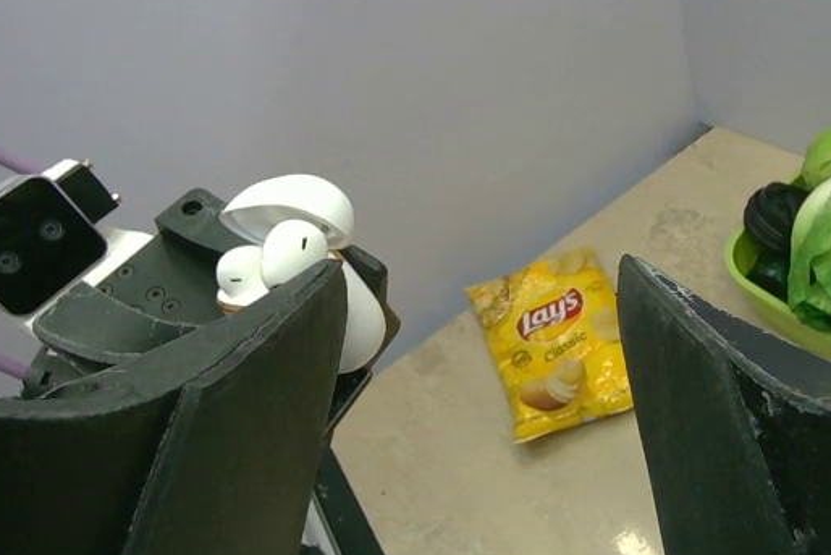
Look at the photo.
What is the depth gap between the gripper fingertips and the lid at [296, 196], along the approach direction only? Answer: 0.021 meters.
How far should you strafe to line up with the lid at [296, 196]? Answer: Left by 0.046 meters.
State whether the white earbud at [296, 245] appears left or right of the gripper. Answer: Left.
